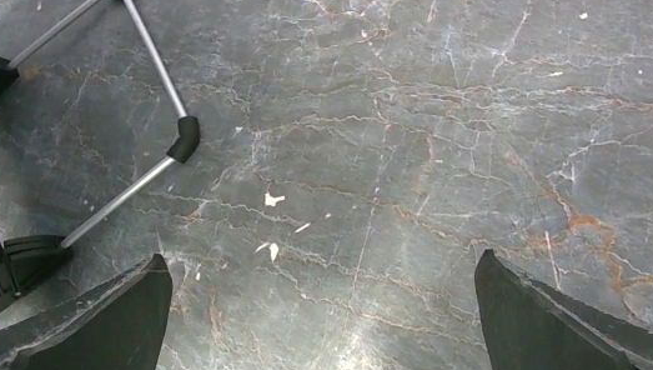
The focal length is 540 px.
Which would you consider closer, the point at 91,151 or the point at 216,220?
the point at 216,220

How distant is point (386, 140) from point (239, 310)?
0.101 m

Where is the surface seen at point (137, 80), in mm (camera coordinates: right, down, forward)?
(-112, -62, 322)

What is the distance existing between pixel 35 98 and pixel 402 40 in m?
0.253

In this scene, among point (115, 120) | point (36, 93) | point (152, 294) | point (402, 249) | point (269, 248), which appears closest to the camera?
point (152, 294)

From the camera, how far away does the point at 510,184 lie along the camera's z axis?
0.691ft

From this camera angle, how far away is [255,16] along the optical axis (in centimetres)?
29.9

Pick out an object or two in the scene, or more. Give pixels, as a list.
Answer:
- wire stand (141, 45)

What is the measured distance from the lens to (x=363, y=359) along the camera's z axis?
0.212 metres

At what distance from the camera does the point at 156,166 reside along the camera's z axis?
288 millimetres

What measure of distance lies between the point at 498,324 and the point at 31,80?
0.358 meters

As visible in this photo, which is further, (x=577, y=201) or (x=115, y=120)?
(x=115, y=120)

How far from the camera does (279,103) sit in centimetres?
27.2

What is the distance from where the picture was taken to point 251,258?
24.9 cm

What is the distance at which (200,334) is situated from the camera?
0.247 metres

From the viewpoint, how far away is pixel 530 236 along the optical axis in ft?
0.660

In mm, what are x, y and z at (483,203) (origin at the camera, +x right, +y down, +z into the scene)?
(62, 7, 213)

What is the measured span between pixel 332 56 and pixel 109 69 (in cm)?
15.5
